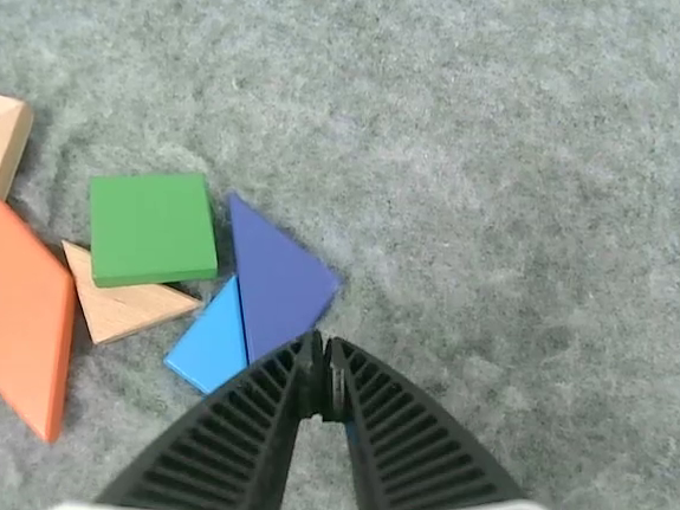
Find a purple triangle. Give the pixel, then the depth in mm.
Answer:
(276,277), 173 mm

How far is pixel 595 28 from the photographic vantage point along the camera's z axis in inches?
9.06

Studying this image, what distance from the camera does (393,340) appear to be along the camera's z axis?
18.0 centimetres

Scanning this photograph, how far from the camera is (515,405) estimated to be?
0.179 metres

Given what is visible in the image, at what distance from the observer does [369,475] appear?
86mm

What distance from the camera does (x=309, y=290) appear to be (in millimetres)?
174

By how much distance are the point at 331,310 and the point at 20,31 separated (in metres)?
0.146

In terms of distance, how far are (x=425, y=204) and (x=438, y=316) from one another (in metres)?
0.042

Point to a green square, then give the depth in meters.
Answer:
(153,226), 0.167 meters

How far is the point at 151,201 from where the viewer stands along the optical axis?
0.559 ft

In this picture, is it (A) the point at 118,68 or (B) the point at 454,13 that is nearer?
(A) the point at 118,68

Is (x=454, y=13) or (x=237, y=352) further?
(x=454, y=13)

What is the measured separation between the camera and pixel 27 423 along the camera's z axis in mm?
152

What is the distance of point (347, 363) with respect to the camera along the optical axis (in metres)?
0.119

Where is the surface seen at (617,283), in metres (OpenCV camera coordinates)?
(0.105, 0.011, 0.198)

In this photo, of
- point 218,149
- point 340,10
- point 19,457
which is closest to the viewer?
point 19,457

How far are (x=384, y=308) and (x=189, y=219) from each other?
7.0cm

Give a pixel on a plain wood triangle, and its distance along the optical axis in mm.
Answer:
(122, 310), 165 mm

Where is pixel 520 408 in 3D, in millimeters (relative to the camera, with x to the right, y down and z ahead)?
(62, 53, 179)

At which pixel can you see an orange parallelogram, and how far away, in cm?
(23,320), 15.8 cm

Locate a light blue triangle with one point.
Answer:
(212, 346)

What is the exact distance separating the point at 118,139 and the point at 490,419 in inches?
6.20
